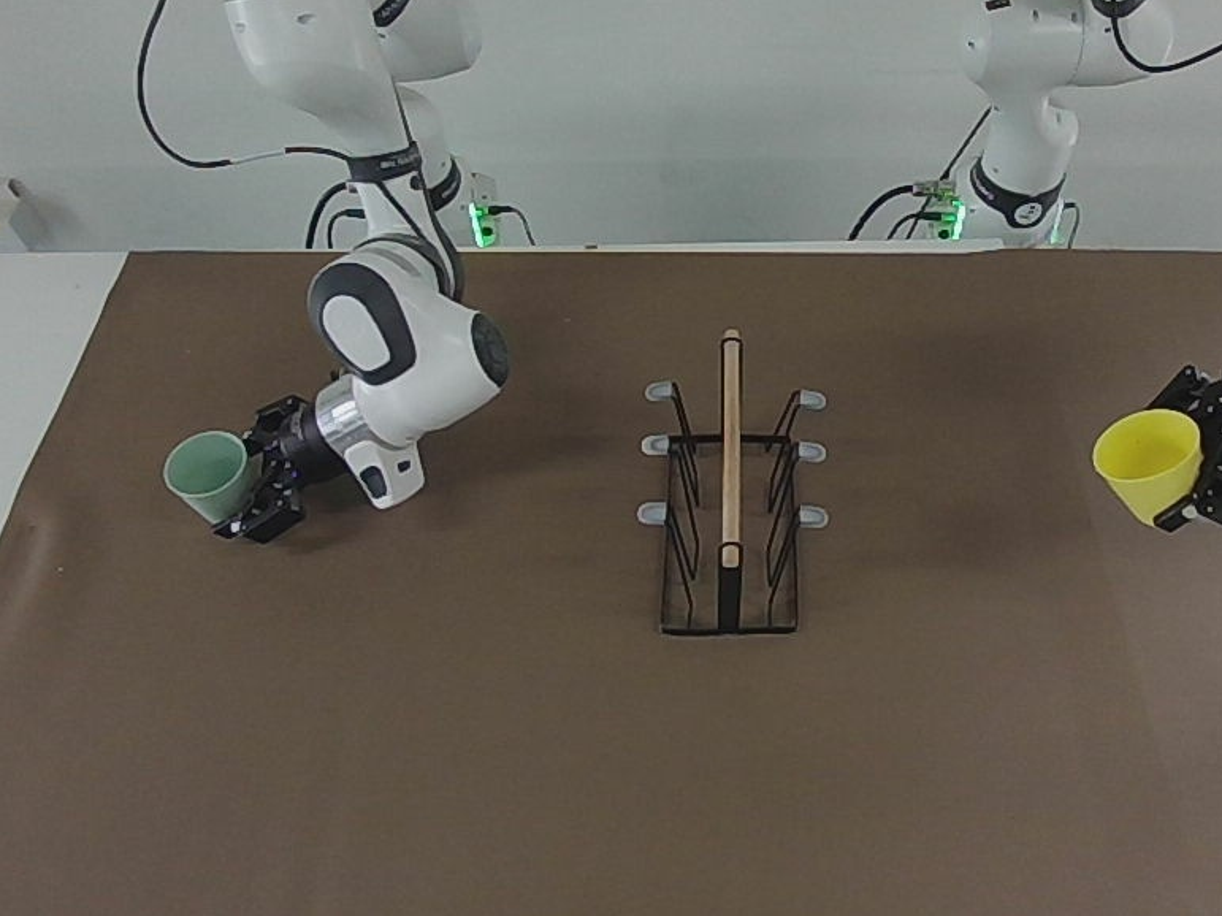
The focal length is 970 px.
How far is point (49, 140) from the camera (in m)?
1.79
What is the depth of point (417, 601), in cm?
95.5
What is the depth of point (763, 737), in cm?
88.4
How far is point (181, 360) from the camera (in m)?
1.12
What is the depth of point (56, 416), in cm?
107.4
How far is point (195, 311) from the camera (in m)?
1.17
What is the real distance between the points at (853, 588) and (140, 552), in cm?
71.9
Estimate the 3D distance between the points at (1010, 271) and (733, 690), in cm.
65.2
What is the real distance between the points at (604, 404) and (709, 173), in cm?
97.0
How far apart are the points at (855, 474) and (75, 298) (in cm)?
95.6
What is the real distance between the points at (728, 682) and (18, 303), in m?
0.97
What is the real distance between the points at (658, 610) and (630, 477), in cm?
16.1
